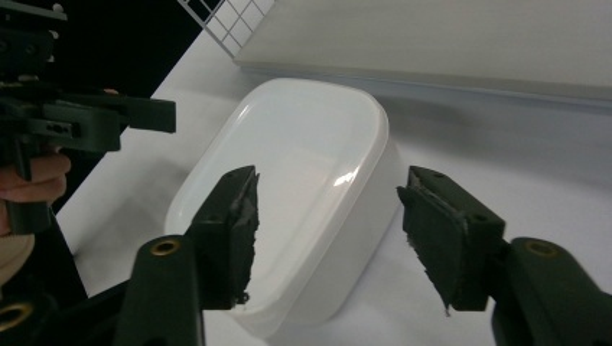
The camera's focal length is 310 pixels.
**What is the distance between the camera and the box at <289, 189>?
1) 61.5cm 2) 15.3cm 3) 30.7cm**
2

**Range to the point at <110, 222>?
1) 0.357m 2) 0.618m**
1

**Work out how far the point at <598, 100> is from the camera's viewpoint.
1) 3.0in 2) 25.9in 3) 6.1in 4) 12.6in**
3

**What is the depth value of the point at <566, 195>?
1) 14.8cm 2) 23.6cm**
1

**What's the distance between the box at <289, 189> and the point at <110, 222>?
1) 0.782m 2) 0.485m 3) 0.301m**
3

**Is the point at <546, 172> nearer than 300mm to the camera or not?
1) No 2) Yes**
2

